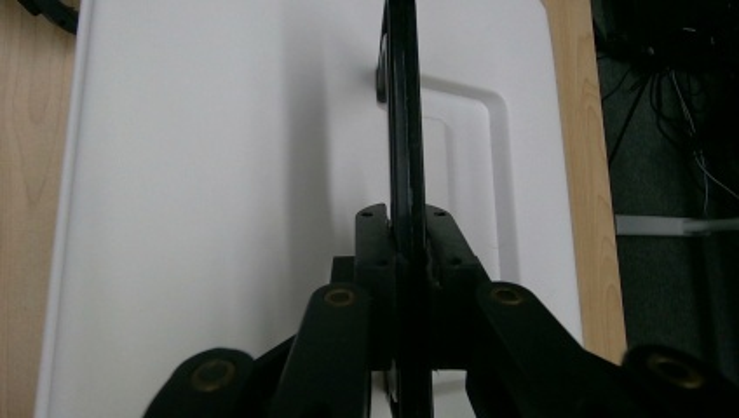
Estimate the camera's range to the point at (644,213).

132.7 cm.

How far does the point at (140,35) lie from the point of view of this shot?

17.6 cm.

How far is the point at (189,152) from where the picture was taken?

17.6 cm.

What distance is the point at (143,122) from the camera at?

17.0 cm.

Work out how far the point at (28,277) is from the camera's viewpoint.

21.7 cm.

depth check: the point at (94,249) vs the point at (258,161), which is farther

The point at (258,161).

